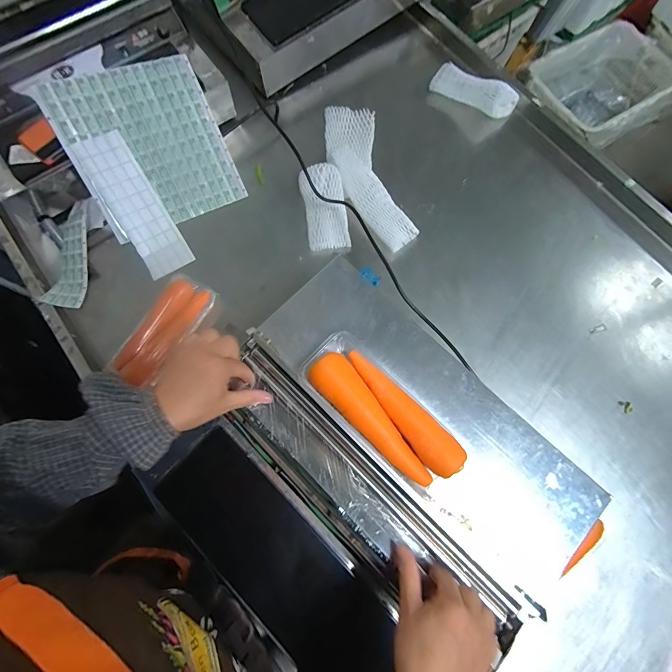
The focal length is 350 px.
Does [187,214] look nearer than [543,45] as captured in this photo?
Yes

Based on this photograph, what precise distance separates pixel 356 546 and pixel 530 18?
5.602 ft

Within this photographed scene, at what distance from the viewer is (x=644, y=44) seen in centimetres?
157.1

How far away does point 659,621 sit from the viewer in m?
0.56

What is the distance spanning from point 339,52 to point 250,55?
0.716 feet

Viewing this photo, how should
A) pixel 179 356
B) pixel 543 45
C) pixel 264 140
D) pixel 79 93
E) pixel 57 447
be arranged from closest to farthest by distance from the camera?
pixel 57 447 < pixel 179 356 < pixel 79 93 < pixel 264 140 < pixel 543 45

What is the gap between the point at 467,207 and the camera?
0.77 m

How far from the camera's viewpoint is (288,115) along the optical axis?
0.84 m

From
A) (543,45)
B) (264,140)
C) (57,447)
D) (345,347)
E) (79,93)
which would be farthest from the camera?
(543,45)

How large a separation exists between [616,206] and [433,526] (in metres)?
0.78

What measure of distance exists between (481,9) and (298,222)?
0.93 metres

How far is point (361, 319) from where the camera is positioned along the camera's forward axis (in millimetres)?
508

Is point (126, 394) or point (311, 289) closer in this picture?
point (126, 394)

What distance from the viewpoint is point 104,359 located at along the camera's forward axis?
62.5cm

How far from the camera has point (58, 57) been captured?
66.7 centimetres

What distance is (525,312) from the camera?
2.269 feet

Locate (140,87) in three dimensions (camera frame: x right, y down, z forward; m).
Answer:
(-0.373, -0.474, 0.670)

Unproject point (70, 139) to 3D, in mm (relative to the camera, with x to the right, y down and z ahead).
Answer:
(-484, -358, 641)

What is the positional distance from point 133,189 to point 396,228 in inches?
20.85

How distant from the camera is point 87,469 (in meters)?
0.35

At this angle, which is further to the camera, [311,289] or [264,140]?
[264,140]

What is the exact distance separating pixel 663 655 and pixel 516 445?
0.46m

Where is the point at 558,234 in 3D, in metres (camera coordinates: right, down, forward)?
(0.472, -0.216, 0.744)
